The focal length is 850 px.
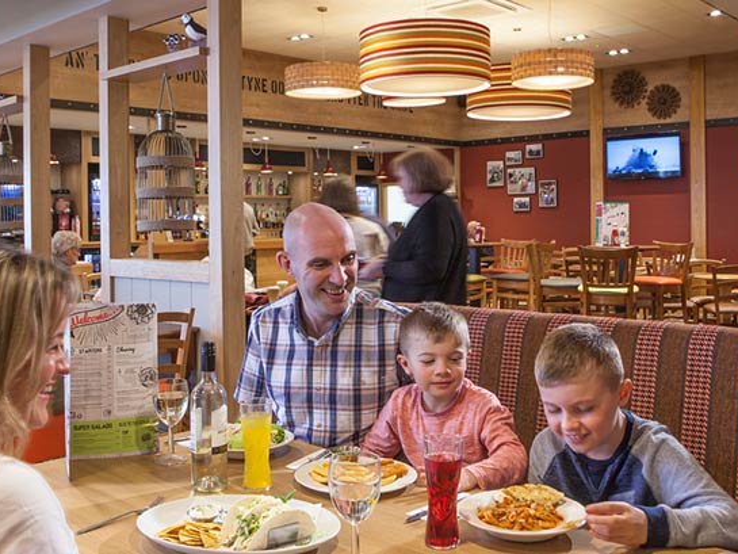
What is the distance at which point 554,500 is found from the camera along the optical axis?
1.56 meters

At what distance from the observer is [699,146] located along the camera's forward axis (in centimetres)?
1173

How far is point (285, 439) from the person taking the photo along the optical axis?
209cm

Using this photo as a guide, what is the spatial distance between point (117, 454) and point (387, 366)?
2.57 feet

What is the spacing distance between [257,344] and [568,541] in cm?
128

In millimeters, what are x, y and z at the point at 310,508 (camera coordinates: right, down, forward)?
(-109, 434, 1586)

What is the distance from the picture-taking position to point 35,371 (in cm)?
109

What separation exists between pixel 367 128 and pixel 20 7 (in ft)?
23.6

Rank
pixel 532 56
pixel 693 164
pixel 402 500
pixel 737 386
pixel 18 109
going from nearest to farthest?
pixel 402 500 → pixel 737 386 → pixel 18 109 → pixel 532 56 → pixel 693 164

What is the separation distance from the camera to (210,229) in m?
3.95

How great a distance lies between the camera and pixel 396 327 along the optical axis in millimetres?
2429

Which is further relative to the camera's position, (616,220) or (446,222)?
(616,220)

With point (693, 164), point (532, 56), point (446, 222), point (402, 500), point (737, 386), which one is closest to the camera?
point (402, 500)

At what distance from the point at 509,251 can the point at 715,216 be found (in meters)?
3.27

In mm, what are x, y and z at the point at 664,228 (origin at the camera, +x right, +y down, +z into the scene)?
(4241, -700, 12202)

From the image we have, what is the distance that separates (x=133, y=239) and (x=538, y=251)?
6156mm

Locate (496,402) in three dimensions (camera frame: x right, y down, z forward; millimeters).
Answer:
(313, 310, 2085)

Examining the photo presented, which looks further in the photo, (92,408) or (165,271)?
(165,271)

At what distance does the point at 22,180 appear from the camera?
5.89m

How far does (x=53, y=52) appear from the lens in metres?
5.67

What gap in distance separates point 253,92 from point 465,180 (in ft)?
16.2

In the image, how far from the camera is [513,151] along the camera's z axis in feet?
45.2
